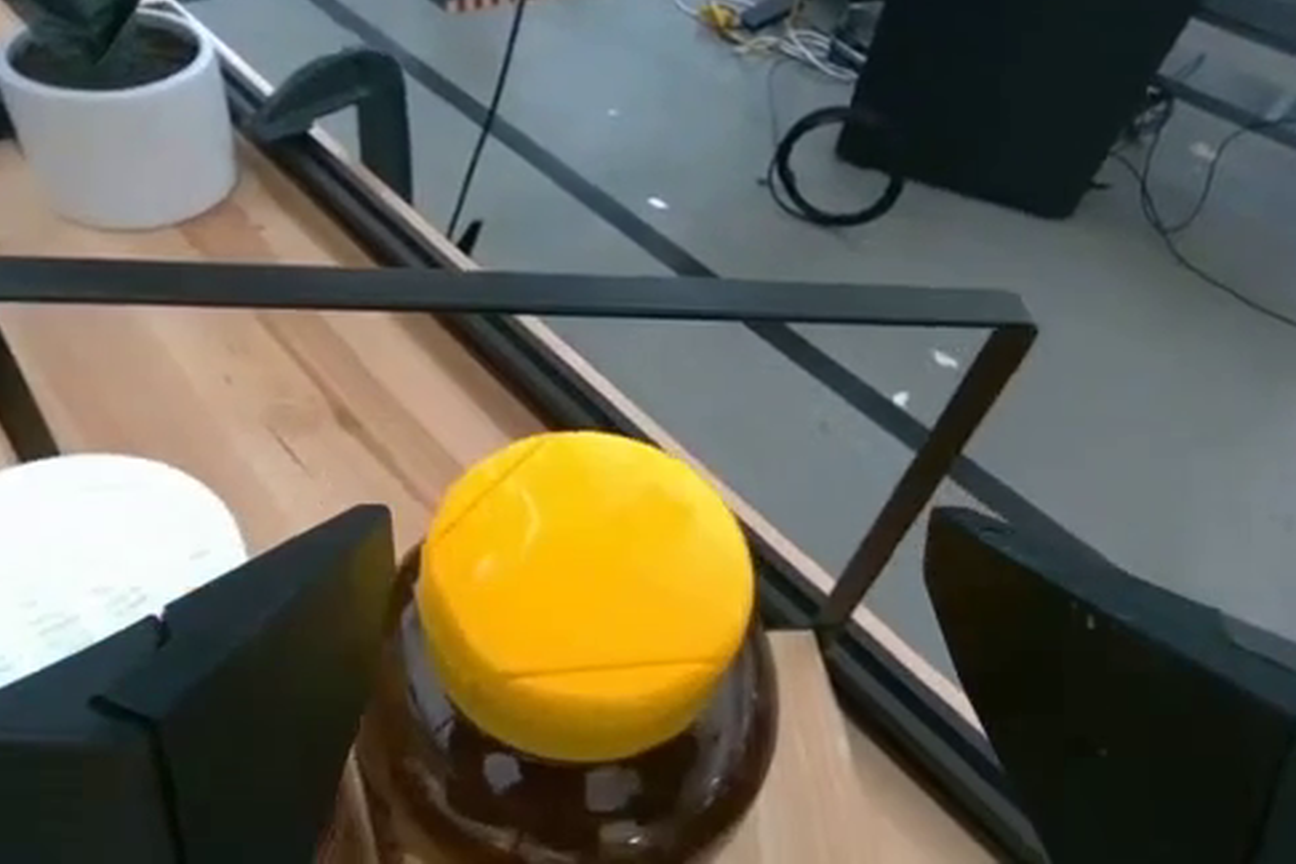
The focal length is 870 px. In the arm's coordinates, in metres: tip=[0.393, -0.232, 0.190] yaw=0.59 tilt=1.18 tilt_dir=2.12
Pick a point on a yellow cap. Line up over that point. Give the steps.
Yellow cap: pixel (593, 604)
Where the gripper would land: (661, 582)
Gap right in the image: about -0.008 m
Gap up in the image: about -0.003 m
Image right, in the arm's axes = (cos(yaw), sin(yaw)) = (cos(0.59), sin(0.59)) = (0.831, 0.556)
Image up, in the arm's axes = (-sin(yaw), cos(yaw)) = (-0.556, 0.831)
Move = gap right * image right + gap up * image up = -0.008 * (0.831, 0.556) + (-0.003) * (-0.556, 0.831) = (-0.005, -0.007) m
Goal = tip + move = (0.393, -0.232) + (-0.005, -0.007) = (0.388, -0.239) m
Length of the move = sqrt((-0.005)^2 + (-0.007)^2) = 0.009 m
Lined up before moving (within 0.02 m)? 0.009 < 0.02, so yes
